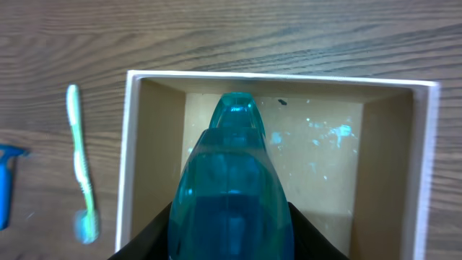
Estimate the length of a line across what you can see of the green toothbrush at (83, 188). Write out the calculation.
Actual size: about 19.4 cm
Endpoints: (77, 87), (87, 243)
Size in the image = sqrt((87 - 77)^2 + (243 - 87)^2) = 156 px
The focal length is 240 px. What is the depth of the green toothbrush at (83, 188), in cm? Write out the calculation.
Distance = focal length * actual size / size in the image = 240 * 19.4 / 156 = 29.8 cm
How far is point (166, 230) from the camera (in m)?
0.07
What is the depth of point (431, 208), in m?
0.22
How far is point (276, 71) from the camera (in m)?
0.24
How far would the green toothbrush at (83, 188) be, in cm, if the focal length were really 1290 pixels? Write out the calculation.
Distance = focal length * actual size / size in the image = 1290 * 19.4 / 156 = 160.4 cm
